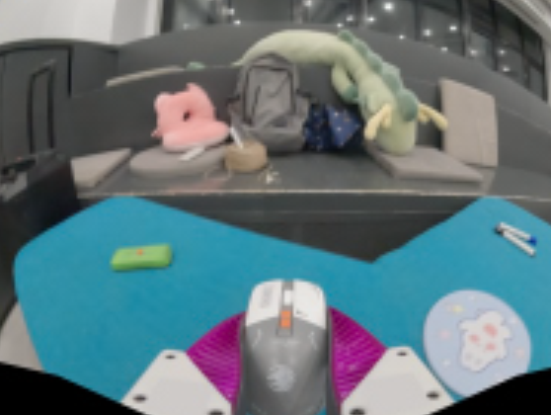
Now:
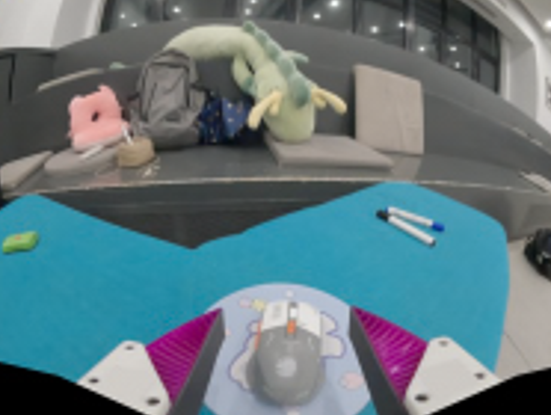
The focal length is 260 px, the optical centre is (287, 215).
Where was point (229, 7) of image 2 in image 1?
[292, 10]
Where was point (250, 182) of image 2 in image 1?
[379, 194]
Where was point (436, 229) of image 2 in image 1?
[532, 242]
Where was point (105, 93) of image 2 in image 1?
[195, 92]
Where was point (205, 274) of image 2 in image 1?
[403, 286]
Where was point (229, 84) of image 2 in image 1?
[329, 92]
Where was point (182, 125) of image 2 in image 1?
[291, 131]
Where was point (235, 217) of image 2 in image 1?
[362, 227]
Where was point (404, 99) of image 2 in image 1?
[481, 113]
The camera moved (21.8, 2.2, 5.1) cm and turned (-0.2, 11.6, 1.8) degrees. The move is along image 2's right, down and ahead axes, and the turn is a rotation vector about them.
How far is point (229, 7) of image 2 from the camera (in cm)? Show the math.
Same point in image 1: (292, 10)
Lens distortion: too large to triangulate
Depth ≈ 200.8 cm
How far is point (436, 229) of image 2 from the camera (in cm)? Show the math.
Same point in image 1: (532, 242)
Lens distortion: too large to triangulate
Depth ≈ 50.2 cm
